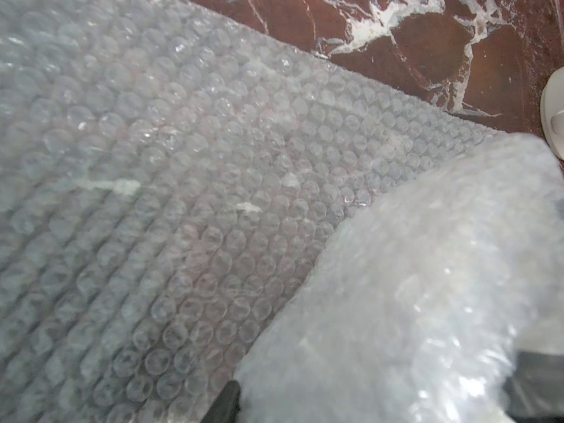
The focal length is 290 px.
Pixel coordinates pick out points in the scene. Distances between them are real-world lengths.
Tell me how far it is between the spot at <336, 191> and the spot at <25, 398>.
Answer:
14.6 cm
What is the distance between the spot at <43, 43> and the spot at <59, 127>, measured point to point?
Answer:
3.0 cm
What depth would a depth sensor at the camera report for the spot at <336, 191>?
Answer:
15.6 cm
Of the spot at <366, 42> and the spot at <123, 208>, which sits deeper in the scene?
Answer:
the spot at <366, 42>
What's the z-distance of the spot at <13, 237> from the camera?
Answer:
10.9 cm
